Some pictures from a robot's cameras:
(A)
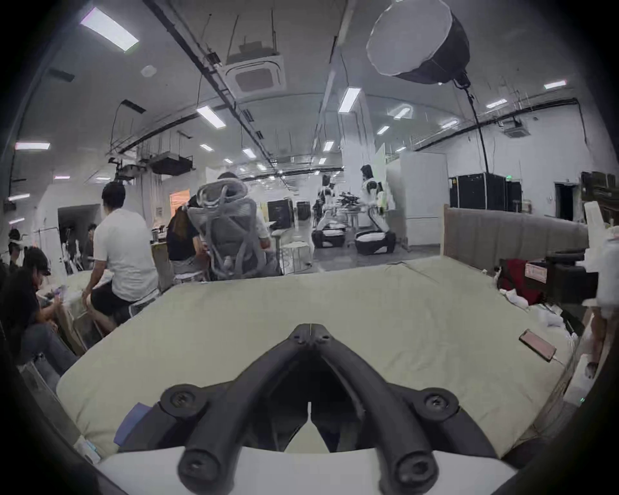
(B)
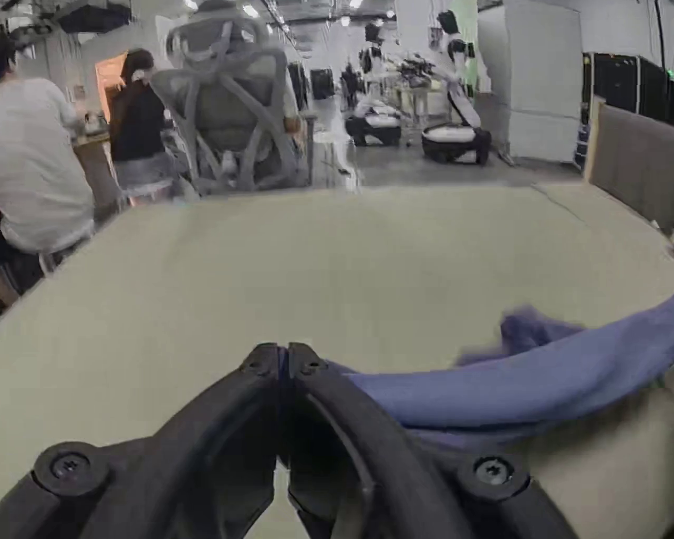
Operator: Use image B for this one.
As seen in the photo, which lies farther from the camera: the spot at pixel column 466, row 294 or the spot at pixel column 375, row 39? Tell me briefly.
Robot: The spot at pixel column 375, row 39.
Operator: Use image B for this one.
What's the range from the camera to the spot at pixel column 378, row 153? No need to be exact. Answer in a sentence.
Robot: Its depth is about 3174 millimeters.
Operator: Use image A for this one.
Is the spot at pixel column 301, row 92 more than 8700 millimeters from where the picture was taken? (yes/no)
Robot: No.
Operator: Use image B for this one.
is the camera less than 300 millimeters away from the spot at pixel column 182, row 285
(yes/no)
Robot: No.
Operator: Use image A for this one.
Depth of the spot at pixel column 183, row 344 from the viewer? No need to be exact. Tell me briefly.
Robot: Roughly 496 millimeters.
